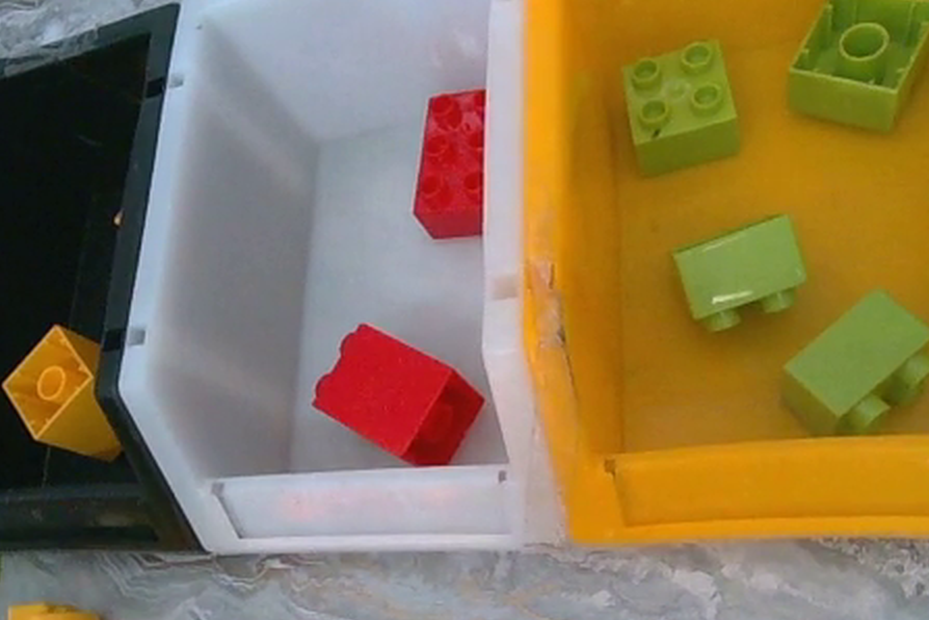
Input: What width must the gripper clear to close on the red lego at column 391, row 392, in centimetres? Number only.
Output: 3.1
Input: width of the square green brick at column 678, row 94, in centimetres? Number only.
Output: 3.0
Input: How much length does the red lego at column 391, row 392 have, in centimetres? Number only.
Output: 4.8
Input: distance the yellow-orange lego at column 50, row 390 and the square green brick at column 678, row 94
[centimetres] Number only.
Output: 24.4
